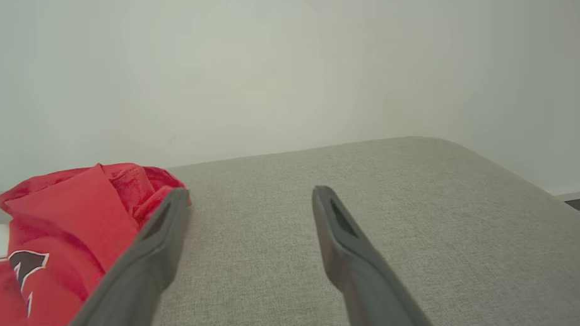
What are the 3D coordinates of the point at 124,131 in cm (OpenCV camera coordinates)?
(-33.5, -6.4, 60.5)

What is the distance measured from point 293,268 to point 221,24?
48.1 cm

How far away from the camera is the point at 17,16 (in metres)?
0.51

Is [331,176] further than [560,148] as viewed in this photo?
No

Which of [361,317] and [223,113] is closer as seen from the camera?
[361,317]

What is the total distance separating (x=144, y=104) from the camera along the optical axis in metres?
0.59

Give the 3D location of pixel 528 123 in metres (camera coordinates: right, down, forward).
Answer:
(0.526, -0.086, 0.727)

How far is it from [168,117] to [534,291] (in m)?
0.60

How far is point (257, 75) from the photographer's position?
610 millimetres

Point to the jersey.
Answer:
(65, 221)

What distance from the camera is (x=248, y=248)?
271 mm

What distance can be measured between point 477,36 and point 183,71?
56.9cm

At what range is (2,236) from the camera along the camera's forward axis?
10.30 inches

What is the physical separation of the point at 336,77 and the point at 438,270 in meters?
0.46

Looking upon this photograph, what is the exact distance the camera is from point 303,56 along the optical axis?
2.002ft

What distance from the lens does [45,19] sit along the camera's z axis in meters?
0.52

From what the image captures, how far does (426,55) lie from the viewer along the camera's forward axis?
643 millimetres

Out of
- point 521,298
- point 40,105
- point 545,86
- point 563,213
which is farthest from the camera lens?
point 545,86
